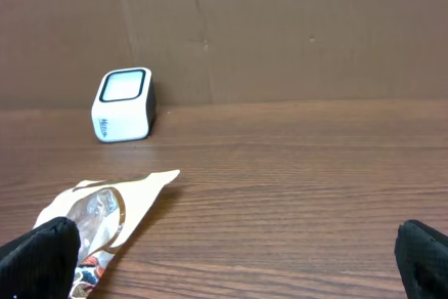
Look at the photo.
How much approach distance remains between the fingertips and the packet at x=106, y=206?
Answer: 19.7 cm along the approach axis.
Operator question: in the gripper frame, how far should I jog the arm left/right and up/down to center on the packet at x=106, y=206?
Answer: You'd move 13.8 cm left and 15.7 cm down.
